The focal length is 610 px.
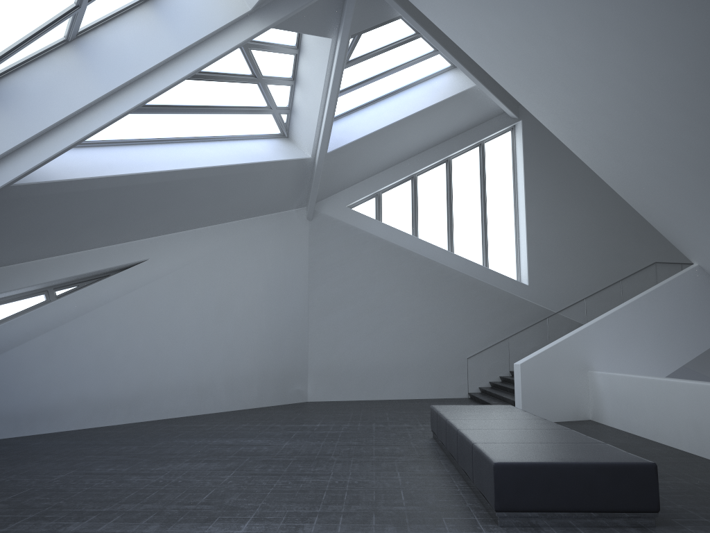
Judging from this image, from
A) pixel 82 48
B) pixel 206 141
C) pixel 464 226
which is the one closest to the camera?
pixel 82 48

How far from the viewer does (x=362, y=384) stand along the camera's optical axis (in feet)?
62.6

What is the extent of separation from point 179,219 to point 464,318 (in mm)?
9929

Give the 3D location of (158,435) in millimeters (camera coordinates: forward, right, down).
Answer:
(11476, -3669, 3151)

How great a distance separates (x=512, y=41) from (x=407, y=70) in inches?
301

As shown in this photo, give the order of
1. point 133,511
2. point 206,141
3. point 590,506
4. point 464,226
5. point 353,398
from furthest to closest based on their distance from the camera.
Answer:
point 464,226 → point 353,398 → point 206,141 → point 133,511 → point 590,506

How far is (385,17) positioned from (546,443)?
11.6 metres

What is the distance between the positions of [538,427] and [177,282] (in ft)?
31.5

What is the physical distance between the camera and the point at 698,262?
15.5m

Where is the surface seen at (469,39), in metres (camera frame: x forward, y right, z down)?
(12.94, 2.42, -4.78)

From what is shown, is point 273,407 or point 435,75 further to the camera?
point 435,75

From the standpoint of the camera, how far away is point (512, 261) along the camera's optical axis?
21.6 metres

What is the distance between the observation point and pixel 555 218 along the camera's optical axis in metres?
21.6

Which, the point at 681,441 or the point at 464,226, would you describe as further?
the point at 464,226

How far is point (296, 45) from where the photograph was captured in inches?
606

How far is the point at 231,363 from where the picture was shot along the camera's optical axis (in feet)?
52.7

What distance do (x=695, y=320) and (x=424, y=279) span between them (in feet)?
25.7

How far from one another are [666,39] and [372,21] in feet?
28.0

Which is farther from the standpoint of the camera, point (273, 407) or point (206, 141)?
point (273, 407)

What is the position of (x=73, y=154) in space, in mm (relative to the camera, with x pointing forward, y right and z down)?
(12162, -5561, -2215)

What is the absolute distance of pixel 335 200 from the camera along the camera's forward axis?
64.3ft

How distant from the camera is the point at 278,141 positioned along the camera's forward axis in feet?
56.6

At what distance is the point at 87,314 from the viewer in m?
12.7
